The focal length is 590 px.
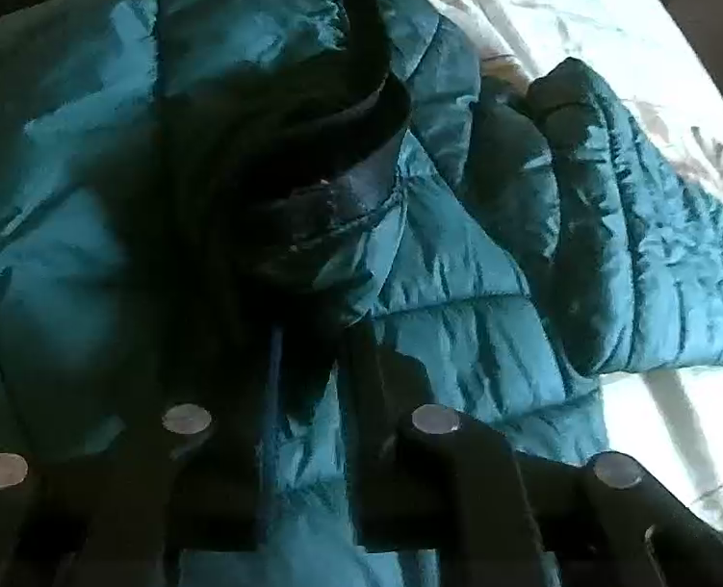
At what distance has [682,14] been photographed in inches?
42.59

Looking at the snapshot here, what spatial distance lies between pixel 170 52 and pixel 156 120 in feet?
0.060

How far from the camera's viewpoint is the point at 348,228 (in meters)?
0.099

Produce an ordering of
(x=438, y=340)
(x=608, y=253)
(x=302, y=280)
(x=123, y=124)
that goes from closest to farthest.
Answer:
(x=302, y=280), (x=123, y=124), (x=438, y=340), (x=608, y=253)

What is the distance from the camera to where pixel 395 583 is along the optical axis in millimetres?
166

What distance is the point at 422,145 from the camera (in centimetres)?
23.5

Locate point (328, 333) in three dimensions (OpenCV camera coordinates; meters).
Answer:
(-0.006, 0.007, 0.108)

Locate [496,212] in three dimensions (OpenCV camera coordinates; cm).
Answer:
(5.5, -3.2, 23.4)

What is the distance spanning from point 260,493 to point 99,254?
0.249 ft

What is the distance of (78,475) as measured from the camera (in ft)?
0.230

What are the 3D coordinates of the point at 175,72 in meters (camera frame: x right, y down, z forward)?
(-0.043, -0.051, 0.126)

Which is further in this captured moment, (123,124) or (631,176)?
(631,176)

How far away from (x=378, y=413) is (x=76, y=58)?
10.2 cm

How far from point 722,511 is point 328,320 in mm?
324

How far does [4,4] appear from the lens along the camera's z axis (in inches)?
6.26

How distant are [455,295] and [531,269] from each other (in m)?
0.040

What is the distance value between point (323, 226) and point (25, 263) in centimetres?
6.8

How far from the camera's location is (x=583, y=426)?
23.2 cm

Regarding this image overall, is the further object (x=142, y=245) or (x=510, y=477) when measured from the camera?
(x=142, y=245)

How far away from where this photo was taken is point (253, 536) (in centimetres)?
6.8

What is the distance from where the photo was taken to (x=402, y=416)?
0.084 m

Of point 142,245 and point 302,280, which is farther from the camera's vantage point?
point 142,245

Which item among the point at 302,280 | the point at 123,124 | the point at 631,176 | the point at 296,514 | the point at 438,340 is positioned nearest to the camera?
the point at 302,280
